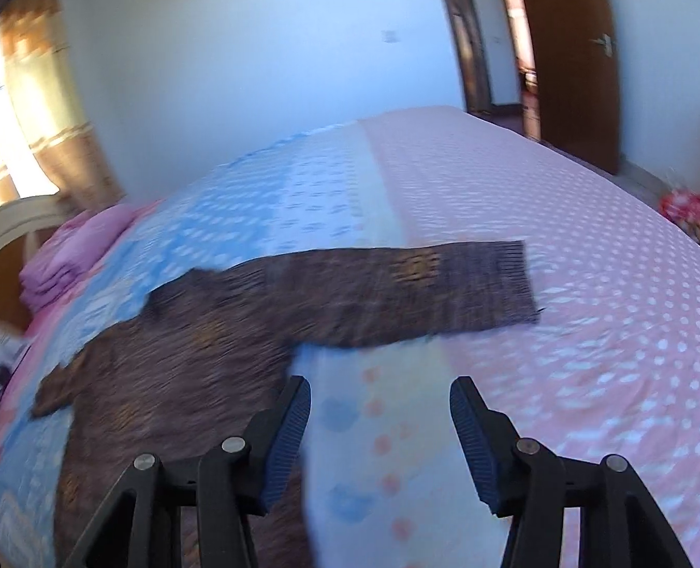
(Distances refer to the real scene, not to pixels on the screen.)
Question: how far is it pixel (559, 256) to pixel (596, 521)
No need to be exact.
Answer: around 32 centimeters

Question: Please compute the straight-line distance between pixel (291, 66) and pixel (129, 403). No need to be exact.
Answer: around 218 centimeters

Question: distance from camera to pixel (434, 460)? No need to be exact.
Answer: around 18 centimeters

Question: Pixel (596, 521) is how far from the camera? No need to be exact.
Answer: around 4 centimeters

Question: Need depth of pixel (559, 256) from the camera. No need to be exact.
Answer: around 30 centimeters

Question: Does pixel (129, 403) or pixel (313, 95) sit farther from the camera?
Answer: pixel (313, 95)

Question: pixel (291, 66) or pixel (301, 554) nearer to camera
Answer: pixel (301, 554)

